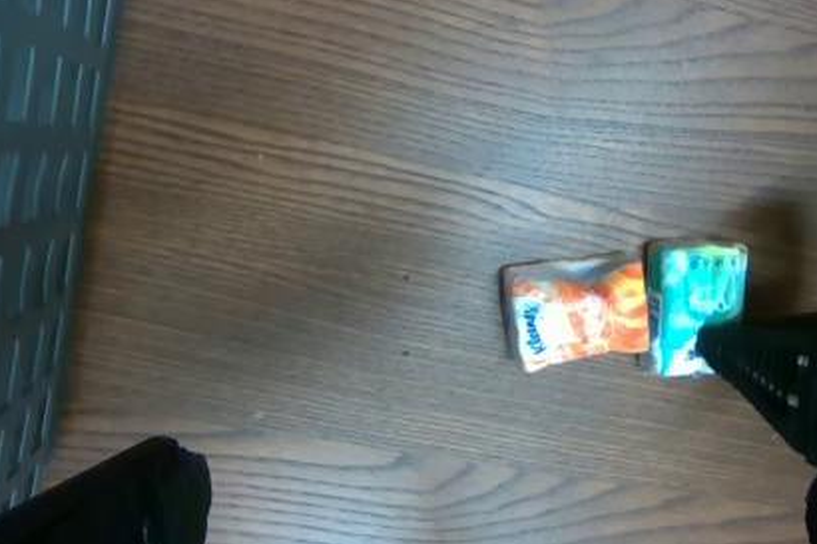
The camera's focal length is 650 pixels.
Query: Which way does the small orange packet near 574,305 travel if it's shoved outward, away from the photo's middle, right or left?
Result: right
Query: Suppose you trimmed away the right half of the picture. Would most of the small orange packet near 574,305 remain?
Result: no
